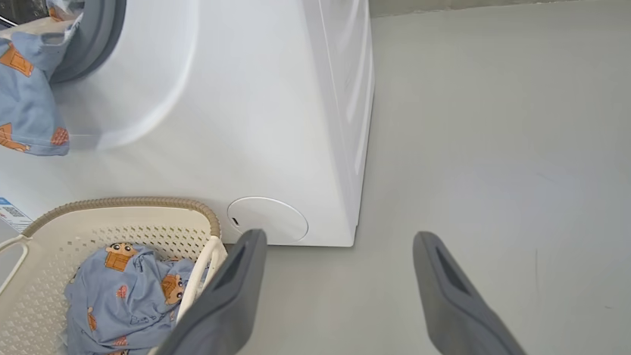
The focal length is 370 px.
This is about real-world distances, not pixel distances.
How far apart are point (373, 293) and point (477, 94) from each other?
444mm

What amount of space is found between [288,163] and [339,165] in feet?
0.179

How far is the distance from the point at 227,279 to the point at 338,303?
42.3 centimetres

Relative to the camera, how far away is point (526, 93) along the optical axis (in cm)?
67.4

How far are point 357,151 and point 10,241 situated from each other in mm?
457

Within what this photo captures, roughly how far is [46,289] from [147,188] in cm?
20.6

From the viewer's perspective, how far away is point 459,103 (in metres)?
0.689

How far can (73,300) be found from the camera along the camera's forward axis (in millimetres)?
509

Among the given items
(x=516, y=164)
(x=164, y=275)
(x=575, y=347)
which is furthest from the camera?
(x=516, y=164)

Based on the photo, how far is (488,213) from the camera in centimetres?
52.0

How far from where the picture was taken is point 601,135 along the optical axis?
22.53 inches

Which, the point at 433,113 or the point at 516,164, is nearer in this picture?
the point at 516,164

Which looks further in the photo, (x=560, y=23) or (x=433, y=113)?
(x=560, y=23)

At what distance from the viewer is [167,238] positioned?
518 mm

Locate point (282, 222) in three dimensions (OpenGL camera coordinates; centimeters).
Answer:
(-4.2, -5.8, -48.5)

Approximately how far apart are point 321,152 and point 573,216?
371 mm

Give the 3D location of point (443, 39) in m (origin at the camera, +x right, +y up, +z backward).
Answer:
(0.296, 0.318, -0.848)

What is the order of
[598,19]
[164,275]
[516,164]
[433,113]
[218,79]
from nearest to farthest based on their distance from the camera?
[218,79] → [164,275] → [516,164] → [433,113] → [598,19]

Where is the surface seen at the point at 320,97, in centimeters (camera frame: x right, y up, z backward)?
(0.5, 7.1, -33.1)

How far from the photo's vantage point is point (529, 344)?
39.7 cm

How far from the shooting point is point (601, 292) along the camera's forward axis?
418 millimetres

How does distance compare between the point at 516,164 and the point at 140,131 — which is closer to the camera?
the point at 140,131

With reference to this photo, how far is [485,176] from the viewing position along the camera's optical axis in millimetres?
565
